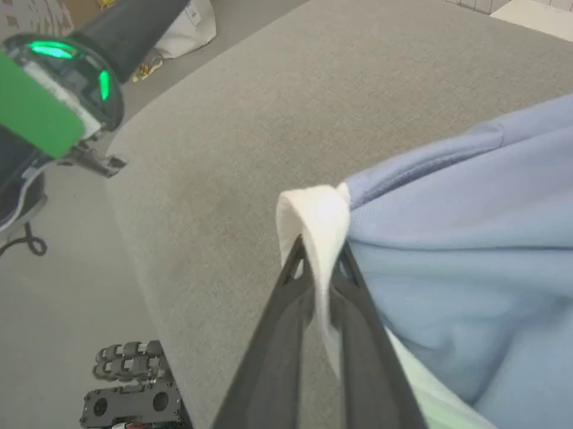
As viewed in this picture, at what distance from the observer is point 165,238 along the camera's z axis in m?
0.266

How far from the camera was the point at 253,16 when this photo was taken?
4.202 feet

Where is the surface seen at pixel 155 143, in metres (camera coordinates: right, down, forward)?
(-0.144, -0.078, 0.333)

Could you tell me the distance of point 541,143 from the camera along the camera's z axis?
0.150 m

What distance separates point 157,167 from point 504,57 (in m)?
0.345

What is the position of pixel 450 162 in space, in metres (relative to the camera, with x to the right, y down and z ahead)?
(0.094, -0.030, 0.161)

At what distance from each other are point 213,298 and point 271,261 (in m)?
0.051

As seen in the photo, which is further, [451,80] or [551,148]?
[451,80]

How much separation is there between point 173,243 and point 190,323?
0.074 meters

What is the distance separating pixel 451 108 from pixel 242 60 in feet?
0.823

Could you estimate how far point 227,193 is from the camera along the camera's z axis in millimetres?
259

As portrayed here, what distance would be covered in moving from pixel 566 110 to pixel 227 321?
0.250 meters

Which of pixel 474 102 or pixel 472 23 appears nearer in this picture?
pixel 474 102

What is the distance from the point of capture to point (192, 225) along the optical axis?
26.0 cm

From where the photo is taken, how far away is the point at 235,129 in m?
0.293

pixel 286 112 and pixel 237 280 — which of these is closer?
pixel 237 280

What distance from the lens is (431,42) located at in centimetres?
27.6

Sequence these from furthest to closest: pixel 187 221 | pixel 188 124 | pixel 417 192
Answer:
1. pixel 188 124
2. pixel 187 221
3. pixel 417 192

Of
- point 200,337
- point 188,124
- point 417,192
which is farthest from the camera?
point 188,124

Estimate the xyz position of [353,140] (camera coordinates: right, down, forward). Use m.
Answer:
(0.055, -0.061, 0.238)

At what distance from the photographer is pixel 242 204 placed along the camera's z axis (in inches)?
9.75

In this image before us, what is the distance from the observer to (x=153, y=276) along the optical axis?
0.822ft

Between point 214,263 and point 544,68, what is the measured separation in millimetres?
313
